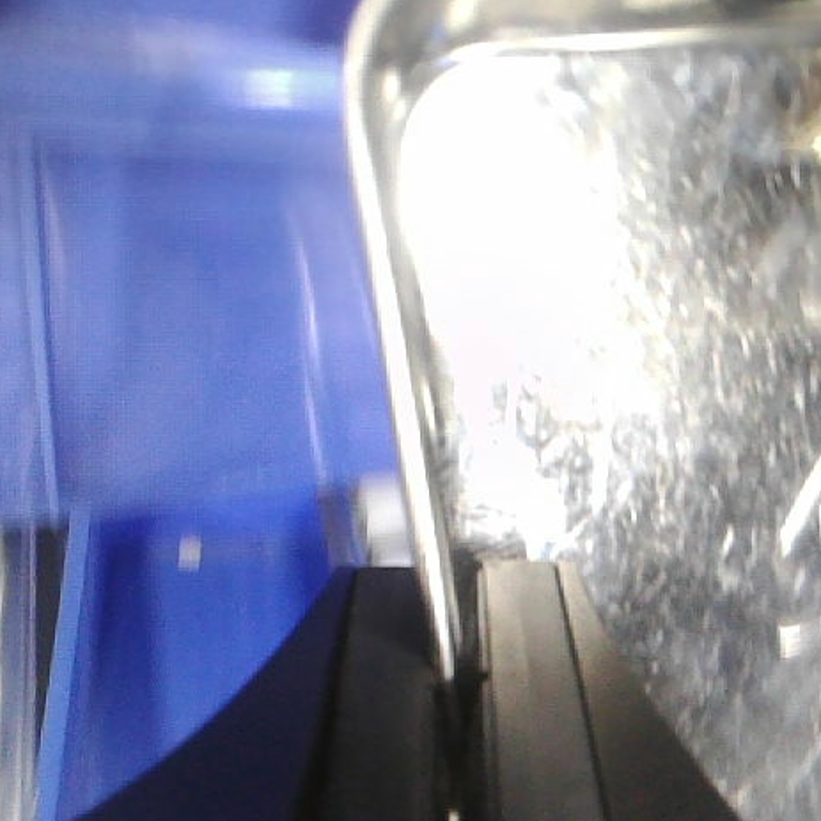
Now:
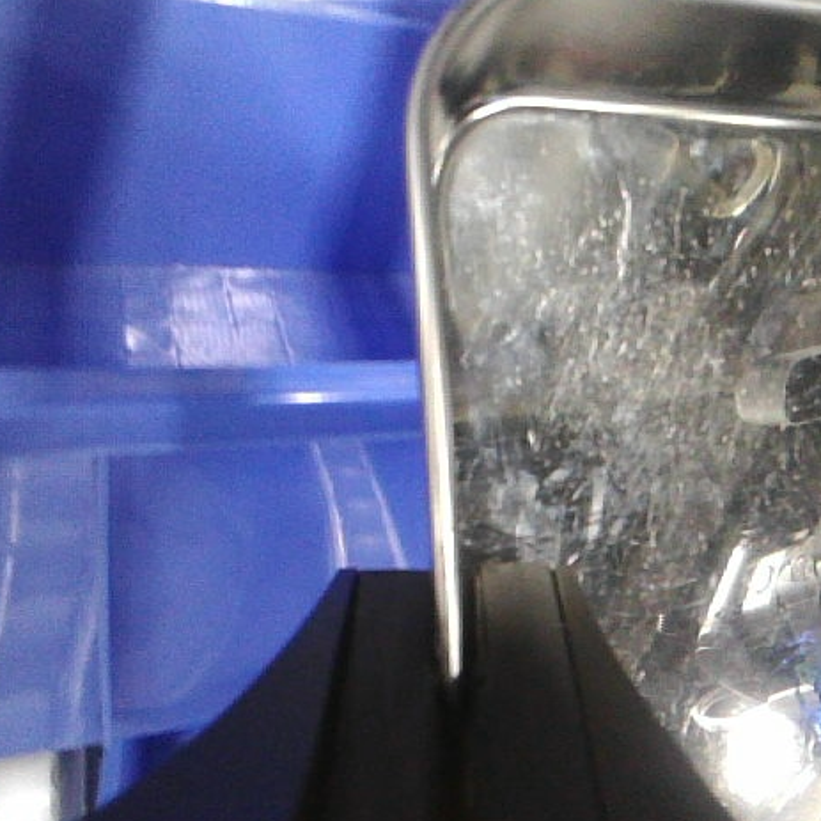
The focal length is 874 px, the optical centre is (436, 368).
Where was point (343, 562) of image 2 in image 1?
[310, 338]
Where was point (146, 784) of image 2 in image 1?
on the gripper
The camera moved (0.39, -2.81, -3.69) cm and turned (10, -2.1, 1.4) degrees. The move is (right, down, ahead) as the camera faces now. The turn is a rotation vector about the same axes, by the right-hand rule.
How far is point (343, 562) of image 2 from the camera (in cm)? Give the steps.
In image 1: (310, 338)
Lens distortion: small
Without the rotation = (310, 338) rotated by (-10, 2.1, -1.4) degrees = (343, 494)
Parallax in y = 494 - 562 = -68 px
Pixels from centre = 494 - 368 = 126 px
Depth = (focal length * move down - pixels from centre * move ahead) / parallax = (874 * (-2.81) - 126 * (-3.69)) / (-68) = (-2455.94 - (-464.94)) / (-68) = -1991 / (-68) = 29.3 cm
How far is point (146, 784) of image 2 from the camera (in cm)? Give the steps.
In image 1: it moves with the camera, so can't triangulate
Depth by eye: about 6.8 cm
